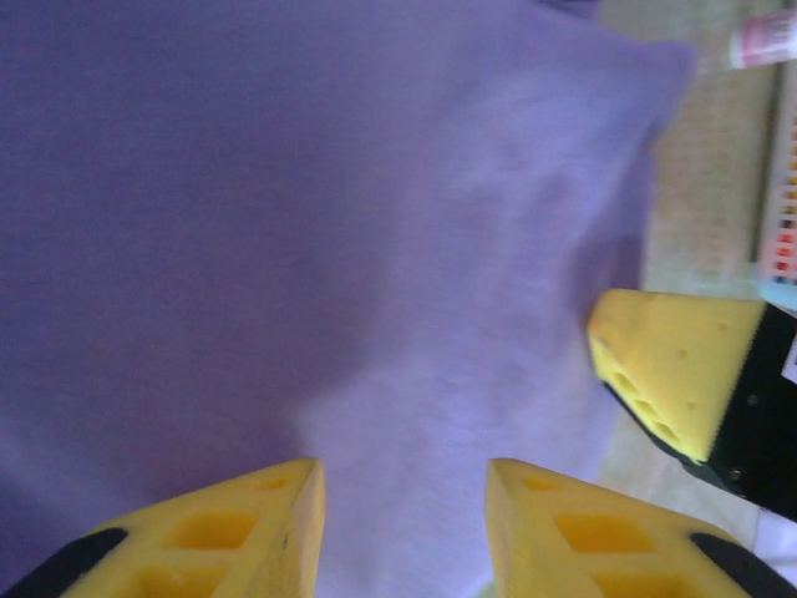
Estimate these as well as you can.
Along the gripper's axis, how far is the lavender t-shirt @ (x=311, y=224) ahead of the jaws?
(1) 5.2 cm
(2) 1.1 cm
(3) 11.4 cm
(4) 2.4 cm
(1)
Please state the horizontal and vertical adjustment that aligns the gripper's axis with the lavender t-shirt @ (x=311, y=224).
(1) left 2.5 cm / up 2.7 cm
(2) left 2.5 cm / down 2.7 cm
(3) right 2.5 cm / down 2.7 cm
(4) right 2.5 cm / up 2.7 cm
(1)
